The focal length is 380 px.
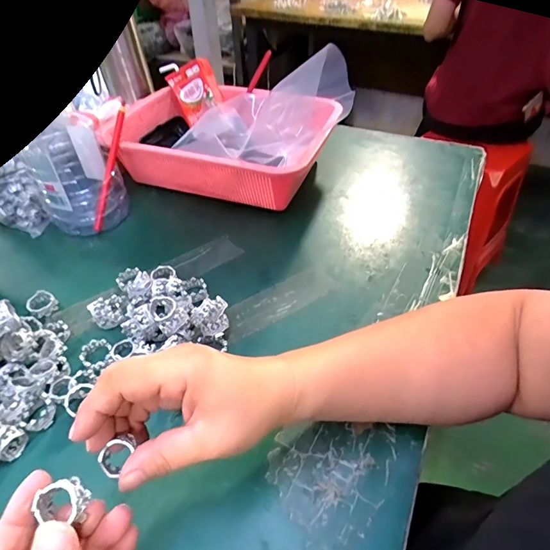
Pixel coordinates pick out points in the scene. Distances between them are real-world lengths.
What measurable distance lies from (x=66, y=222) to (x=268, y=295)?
28.2cm

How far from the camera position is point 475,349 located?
0.274 m

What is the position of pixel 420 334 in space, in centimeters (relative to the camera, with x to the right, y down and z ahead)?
(10.8, 4.4, 28.3)

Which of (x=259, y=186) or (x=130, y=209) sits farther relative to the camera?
(x=130, y=209)

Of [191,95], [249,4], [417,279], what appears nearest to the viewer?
[417,279]

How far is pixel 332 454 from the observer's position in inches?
11.30

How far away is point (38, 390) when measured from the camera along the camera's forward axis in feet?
1.034

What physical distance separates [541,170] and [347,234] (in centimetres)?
169.1

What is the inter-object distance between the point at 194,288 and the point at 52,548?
0.264 meters

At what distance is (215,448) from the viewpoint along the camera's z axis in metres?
0.214

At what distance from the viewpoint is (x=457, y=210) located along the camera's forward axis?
19.34 inches

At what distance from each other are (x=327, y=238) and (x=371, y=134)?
0.292 metres

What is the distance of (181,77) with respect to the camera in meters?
0.562

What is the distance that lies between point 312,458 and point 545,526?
0.484 feet

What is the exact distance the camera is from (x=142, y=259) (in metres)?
0.454

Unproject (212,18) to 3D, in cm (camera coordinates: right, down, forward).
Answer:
(-9.1, -37.2, 55.5)

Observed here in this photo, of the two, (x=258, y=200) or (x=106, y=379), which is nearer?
(x=106, y=379)

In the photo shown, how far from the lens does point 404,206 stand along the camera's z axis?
1.653 feet

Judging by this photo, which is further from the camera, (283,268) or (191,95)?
(191,95)

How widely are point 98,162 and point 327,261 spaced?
1.049ft

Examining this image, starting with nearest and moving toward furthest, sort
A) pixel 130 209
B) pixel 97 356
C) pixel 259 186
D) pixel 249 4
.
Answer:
pixel 97 356 < pixel 259 186 < pixel 130 209 < pixel 249 4

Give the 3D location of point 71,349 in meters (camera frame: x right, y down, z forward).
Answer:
(-0.194, 0.071, 0.364)

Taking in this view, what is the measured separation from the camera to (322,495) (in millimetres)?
269
